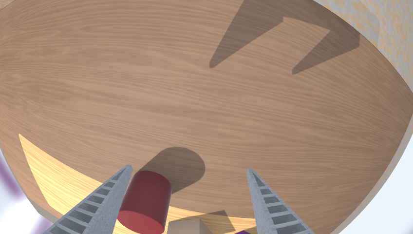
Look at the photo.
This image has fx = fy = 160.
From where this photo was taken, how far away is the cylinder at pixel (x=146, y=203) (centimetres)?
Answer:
15.7
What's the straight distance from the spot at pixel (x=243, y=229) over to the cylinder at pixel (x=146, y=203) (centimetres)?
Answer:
23.5
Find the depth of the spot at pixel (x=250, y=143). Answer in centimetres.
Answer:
18.9
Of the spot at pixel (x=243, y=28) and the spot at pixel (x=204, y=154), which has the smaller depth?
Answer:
spot at pixel (x=243, y=28)
